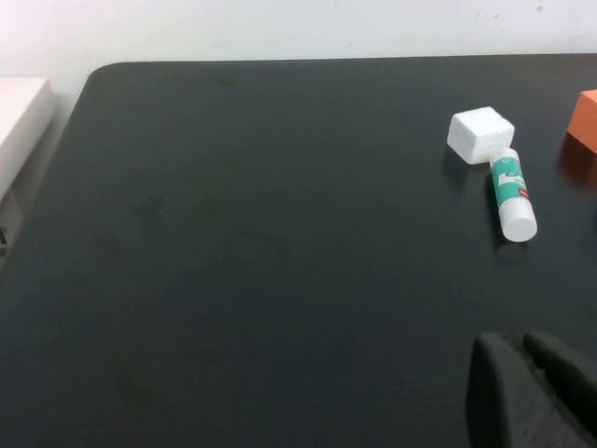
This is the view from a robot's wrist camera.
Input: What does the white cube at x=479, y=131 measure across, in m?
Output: Around 0.042m, I'd say.
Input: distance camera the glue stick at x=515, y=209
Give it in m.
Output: The depth is 0.370m.
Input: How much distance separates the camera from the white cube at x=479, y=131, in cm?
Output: About 43.2cm from the camera.
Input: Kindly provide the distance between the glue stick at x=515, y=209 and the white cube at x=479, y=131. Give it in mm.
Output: ~87mm
